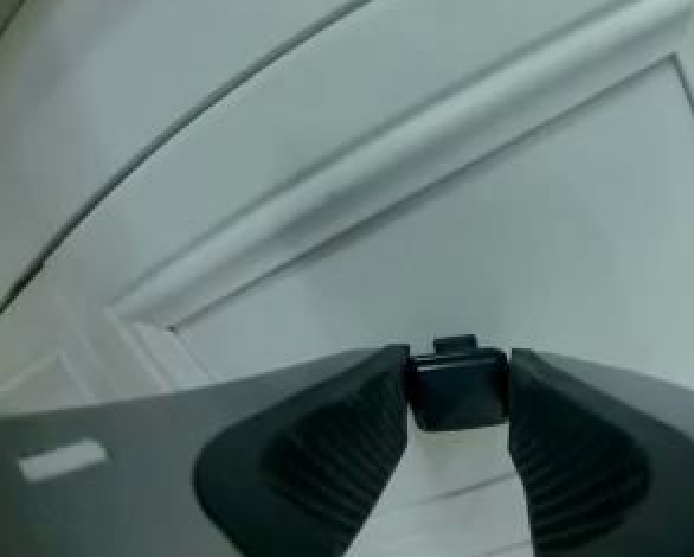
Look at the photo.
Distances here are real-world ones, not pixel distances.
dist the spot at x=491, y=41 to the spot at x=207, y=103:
49 cm
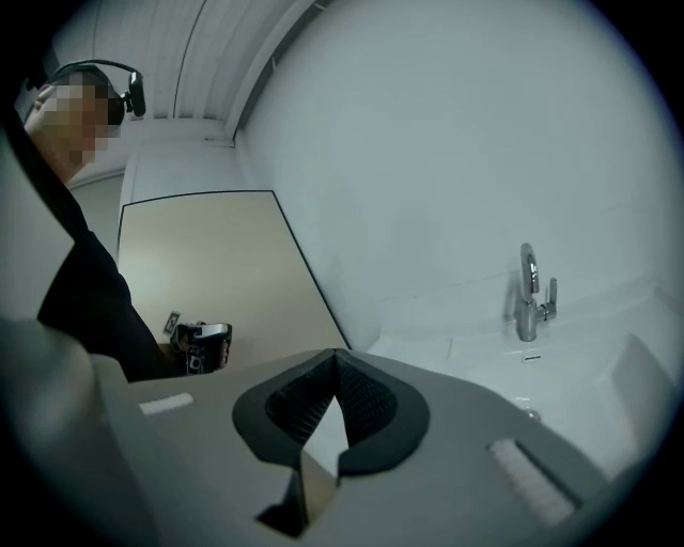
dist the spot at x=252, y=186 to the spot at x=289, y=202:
52 cm
